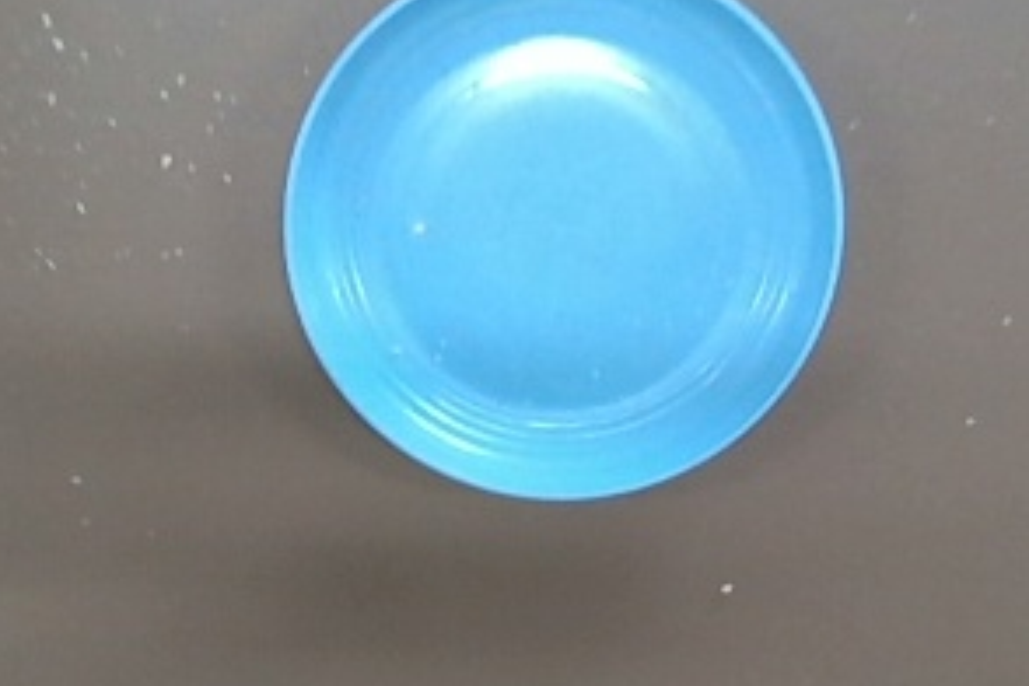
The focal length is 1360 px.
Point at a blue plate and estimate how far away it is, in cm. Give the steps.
Position in the image: (565, 222)
Endpoints: (285, 222), (841, 222)
Apparent size = 841 - 285 = 556 px
Real size ~ 19.8 cm
Depth = focal length * real size / apparent size = 1360 * 19.8 / 556 = 48.4 cm
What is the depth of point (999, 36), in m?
0.496
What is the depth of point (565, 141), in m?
0.492
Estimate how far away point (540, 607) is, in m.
0.537
